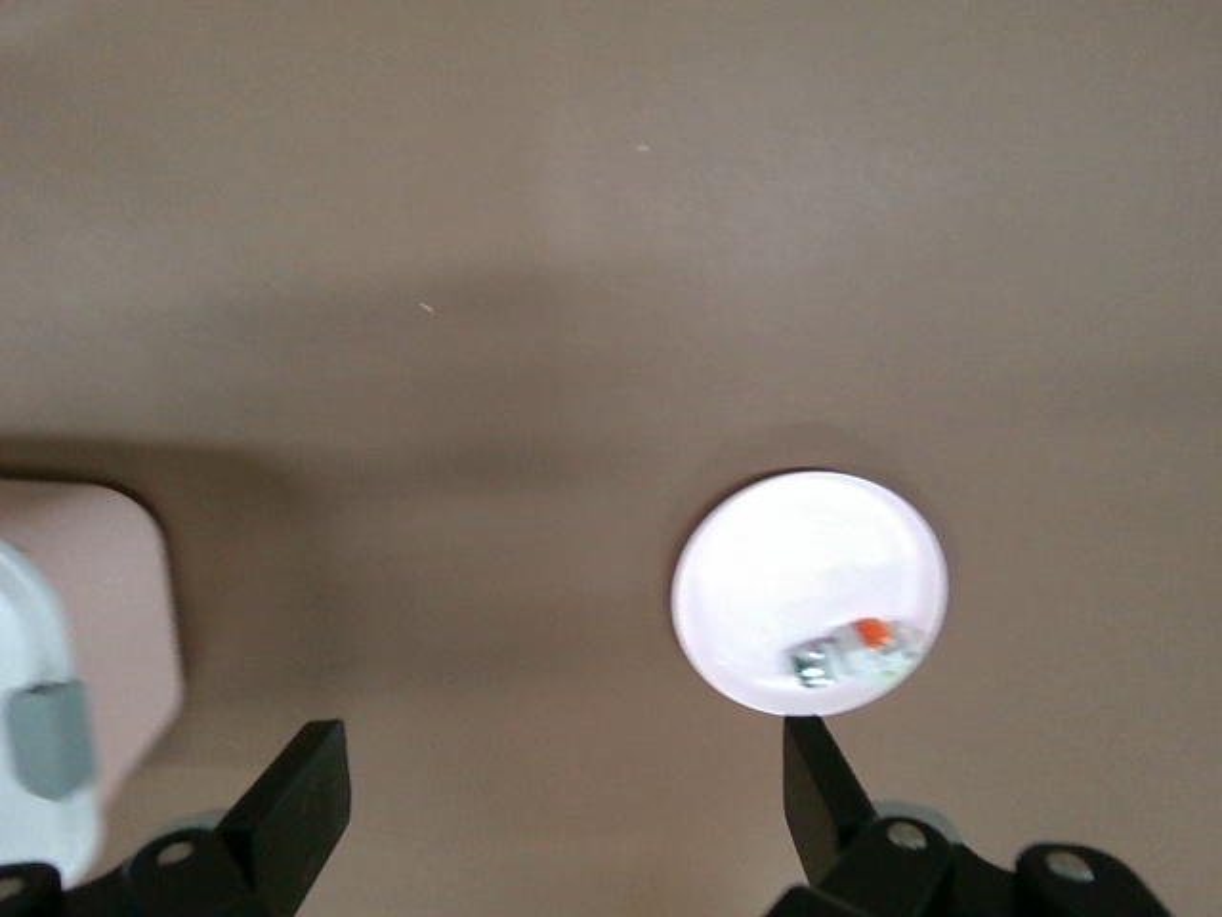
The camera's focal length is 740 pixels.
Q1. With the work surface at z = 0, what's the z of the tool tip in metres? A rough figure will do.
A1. About 0.34 m

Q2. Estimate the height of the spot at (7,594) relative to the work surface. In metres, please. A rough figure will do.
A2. About 0.16 m

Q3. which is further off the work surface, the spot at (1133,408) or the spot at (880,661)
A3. The spot at (880,661)

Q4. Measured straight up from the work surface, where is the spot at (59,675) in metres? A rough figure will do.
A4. About 0.15 m

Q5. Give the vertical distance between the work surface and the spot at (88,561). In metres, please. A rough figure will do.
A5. About 0.09 m

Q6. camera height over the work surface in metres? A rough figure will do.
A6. About 0.48 m

